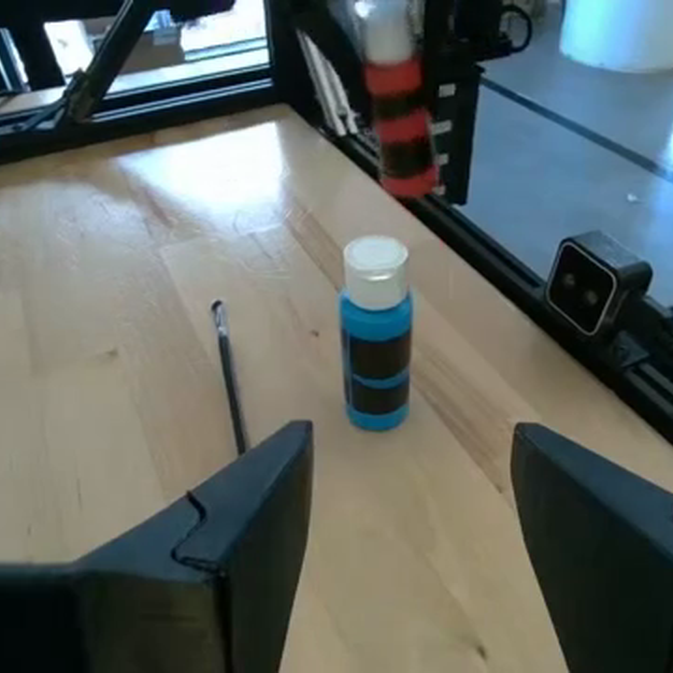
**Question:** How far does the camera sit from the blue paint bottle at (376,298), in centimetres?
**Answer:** 25.7

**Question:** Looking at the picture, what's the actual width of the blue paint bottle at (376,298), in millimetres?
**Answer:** 30

